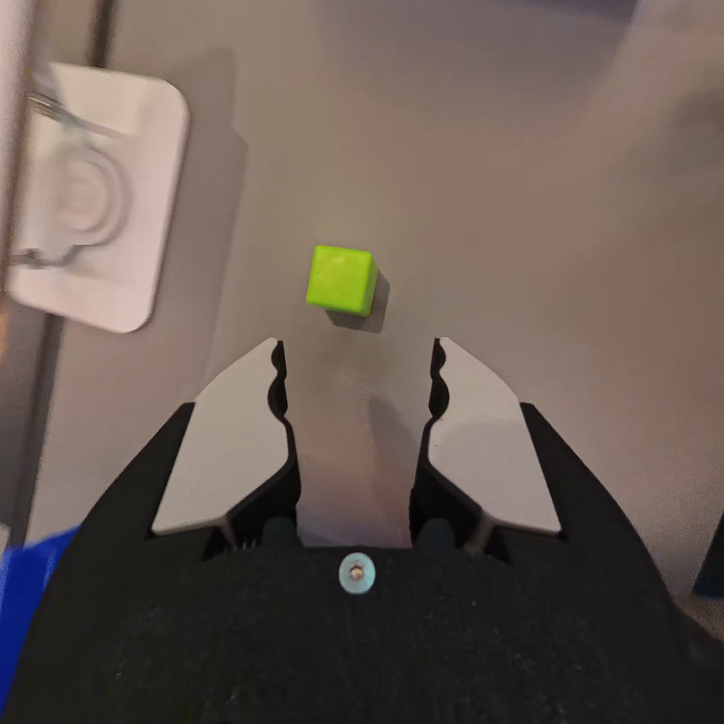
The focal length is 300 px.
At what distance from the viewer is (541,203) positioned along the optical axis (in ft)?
0.736

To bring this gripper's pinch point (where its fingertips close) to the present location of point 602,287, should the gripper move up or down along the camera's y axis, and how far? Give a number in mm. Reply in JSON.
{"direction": "up", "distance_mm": 45}

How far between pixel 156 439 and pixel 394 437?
0.645 ft

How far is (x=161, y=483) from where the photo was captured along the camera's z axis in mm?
67

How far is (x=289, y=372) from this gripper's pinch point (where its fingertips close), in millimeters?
139

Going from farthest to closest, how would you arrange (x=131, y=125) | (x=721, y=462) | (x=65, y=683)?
(x=131, y=125)
(x=721, y=462)
(x=65, y=683)

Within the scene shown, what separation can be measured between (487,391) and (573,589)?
2.07 inches

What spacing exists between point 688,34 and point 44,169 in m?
0.525

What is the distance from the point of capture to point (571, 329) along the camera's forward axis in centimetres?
22.5

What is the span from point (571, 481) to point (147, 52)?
1.427ft

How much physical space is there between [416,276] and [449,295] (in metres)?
0.030

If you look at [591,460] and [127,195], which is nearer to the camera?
[591,460]

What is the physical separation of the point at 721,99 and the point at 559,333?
0.181 meters

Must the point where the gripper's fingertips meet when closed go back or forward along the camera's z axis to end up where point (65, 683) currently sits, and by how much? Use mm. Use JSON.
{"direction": "back", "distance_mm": 102}

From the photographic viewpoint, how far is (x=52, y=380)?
31.0 cm

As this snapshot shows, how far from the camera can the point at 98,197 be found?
0.275 metres

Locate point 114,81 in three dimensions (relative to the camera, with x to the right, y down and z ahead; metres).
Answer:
(-0.223, -0.252, 0.273)

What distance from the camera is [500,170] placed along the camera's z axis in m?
0.228

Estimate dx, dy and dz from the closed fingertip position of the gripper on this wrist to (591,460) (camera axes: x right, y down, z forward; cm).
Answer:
(17.3, 8.3, 8.4)

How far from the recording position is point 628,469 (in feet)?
0.731

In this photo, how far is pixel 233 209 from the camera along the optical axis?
266 millimetres

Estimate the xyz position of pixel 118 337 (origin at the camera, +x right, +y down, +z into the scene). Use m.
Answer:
(-0.236, -0.024, 0.294)

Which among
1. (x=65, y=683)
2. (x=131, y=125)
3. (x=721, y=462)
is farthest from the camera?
(x=131, y=125)

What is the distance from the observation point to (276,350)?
0.114 meters

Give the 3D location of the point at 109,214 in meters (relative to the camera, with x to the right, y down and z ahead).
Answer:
(-0.230, -0.135, 0.277)

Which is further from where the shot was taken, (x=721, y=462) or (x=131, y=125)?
(x=131, y=125)
